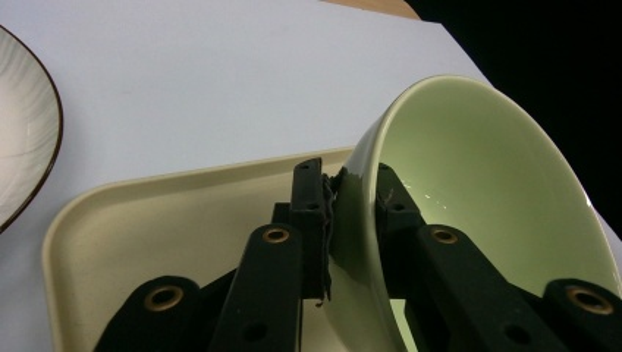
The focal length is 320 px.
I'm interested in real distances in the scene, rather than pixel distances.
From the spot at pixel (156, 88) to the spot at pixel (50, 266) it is thirteen centimetres.
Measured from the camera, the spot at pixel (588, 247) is fifteen centimetres away.
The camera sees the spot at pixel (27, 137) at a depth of sixteen centimetres.
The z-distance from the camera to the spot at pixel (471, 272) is six centimetres.
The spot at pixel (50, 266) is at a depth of fourteen centimetres.
